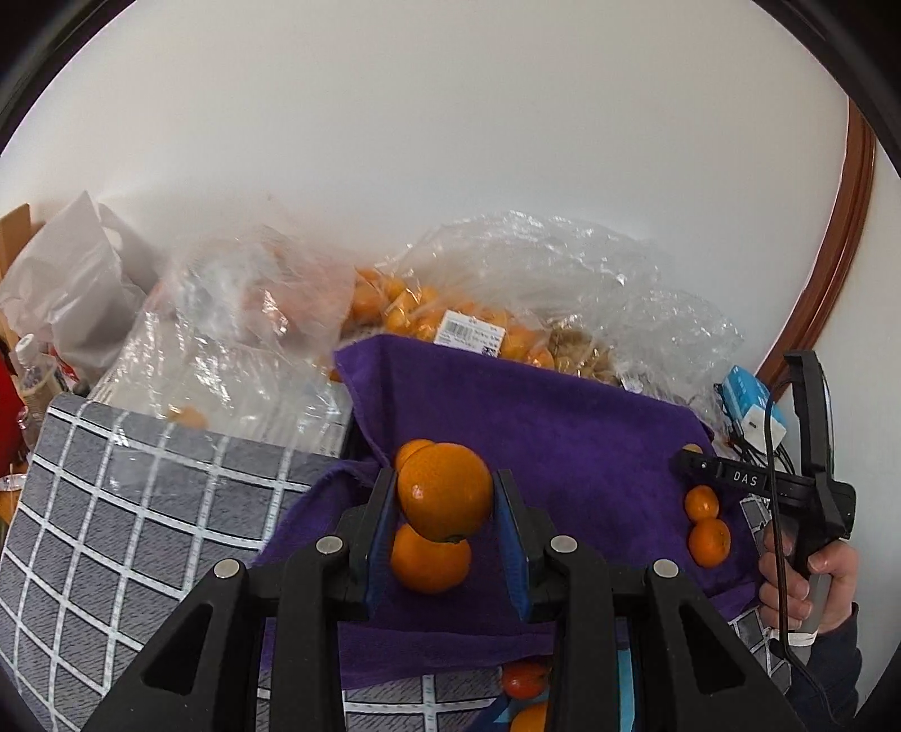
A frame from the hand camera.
Figure out whether the purple towel or the large orange at pixel (x=445, y=494) is nearer the camera. Return JSON. -> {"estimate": "large orange"}
I need the width of the large orange at pixel (x=445, y=494). Give it in cm. Return JSON. -> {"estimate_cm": 3.0}
